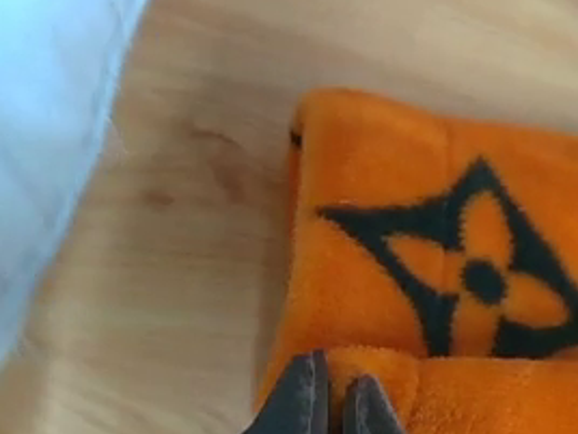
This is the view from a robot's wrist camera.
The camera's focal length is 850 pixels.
Distance of the spot at column 432, row 262 from the lens? Answer in a sentence.
The range from the camera to the spot at column 432, row 262 is 8.9 in.
Could you estimate how far the spot at column 139, row 59 is from the camera? Answer in a sentence.
The distance between the camera and the spot at column 139, row 59 comes out to 9.4 in.
Work out how far the spot at column 520, row 150 is from the camera's viewpoint. Answer in a sentence.
Along the camera's viewing axis, the spot at column 520, row 150 is 9.8 in out.
Report the depth value at the spot at column 221, row 273. Answer in a sentence.
The camera is separated from the spot at column 221, row 273 by 9.4 in.
Looking at this photo, what's the depth of the spot at column 173, row 14? Answer in a sentence.
From the viewpoint of this photo, the spot at column 173, row 14 is 9.5 in away.
Work out how far the spot at column 479, row 240 is from the spot at column 520, row 150. Answer in a sentence.
The straight-line distance between the spot at column 479, row 240 and the spot at column 520, row 150 is 1.3 in.
